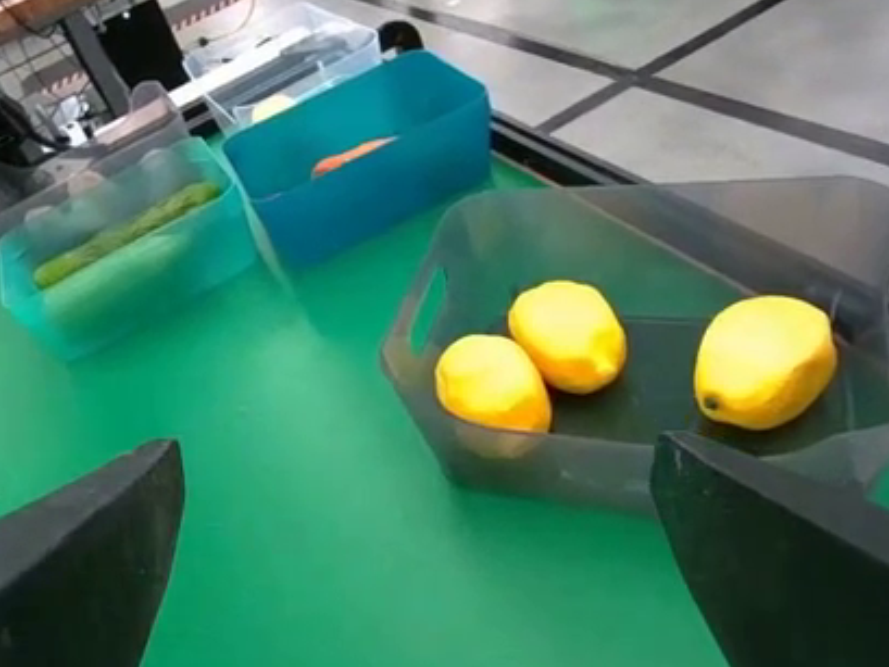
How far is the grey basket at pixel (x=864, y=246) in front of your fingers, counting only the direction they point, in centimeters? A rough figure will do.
20 cm.
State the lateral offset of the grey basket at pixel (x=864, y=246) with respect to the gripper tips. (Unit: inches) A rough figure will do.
Right 8 in.
